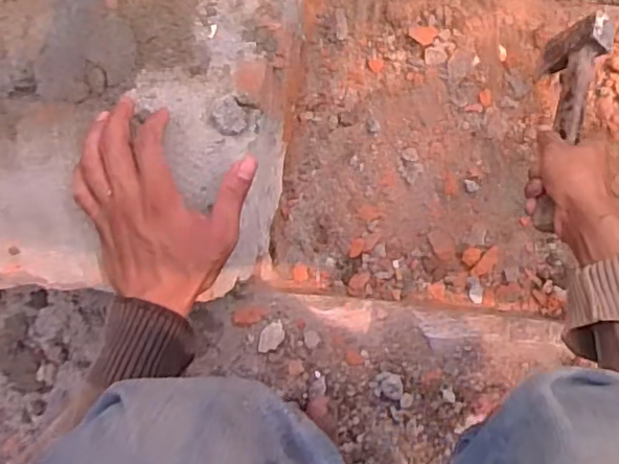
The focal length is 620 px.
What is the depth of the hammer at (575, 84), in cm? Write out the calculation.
Edges: (606, 9), (536, 227)
True span parallel to the image plane ≈ 24.8 cm
Apparent span = √((606 − 536)² + (227 − 9)²) = 229 px
Depth = focal length × true span ÷ apparent span = 620 × 24.8 ÷ 229 = 67.1 cm
